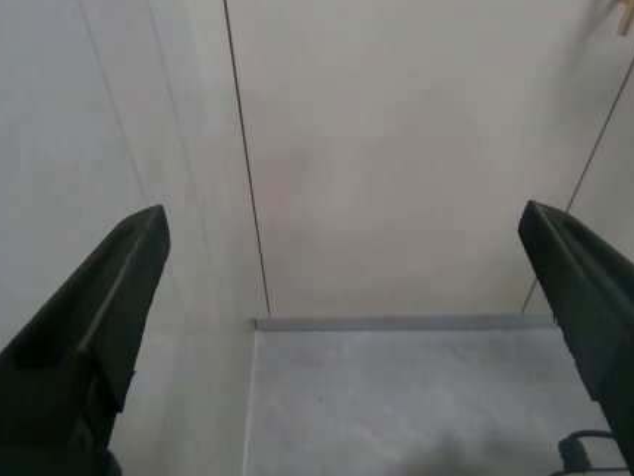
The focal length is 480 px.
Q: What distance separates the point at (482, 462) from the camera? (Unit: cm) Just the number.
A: 66.0
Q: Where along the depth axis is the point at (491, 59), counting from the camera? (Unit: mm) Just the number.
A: 431
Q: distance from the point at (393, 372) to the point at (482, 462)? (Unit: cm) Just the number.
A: 17.2
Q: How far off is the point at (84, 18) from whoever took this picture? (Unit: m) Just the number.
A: 0.214
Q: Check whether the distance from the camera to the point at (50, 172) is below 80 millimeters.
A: no
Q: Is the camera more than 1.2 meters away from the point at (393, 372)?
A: no
